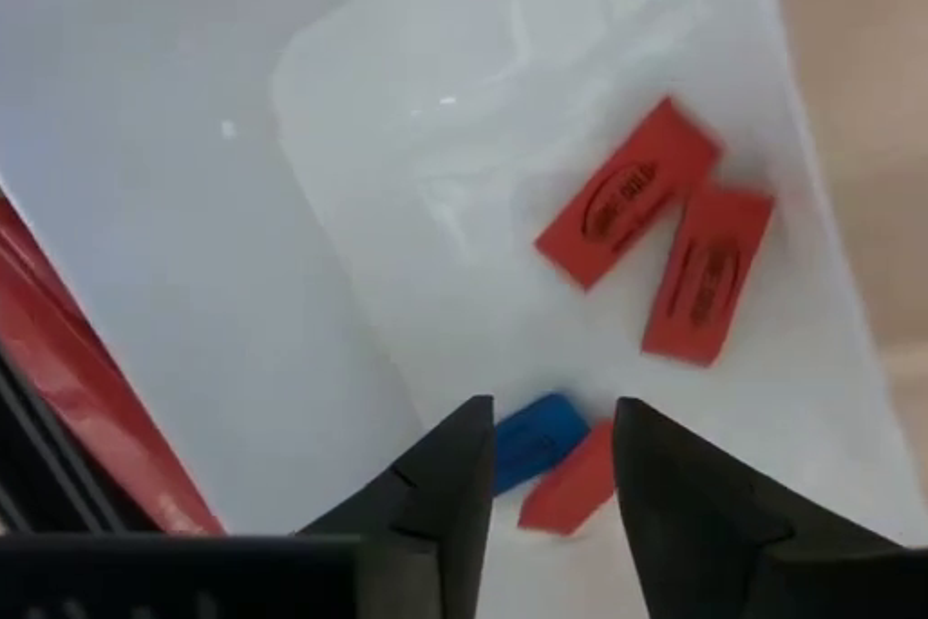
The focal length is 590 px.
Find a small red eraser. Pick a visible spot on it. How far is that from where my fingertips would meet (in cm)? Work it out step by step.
Where the fingertips would meet: pixel (557, 428), depth ≈ 11.0 cm
Small red eraser: pixel (728, 212), depth ≈ 14.1 cm
Ahead = object depth - fingertip depth = 14.1 - 11.0 = 3.1 cm
Right of the fingertips ≈ 4.4 cm
Down from the fingertips ≈ -4.6 cm
Straight-line distance = sqrt(ahead^2 + right^2 + down^2) = sqrt(3.1^2 + 4.4^2 + (-4.6)^2) = 7.1 cm
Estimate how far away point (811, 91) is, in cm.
13.9
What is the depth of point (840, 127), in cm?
14.0
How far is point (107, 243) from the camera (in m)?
0.12
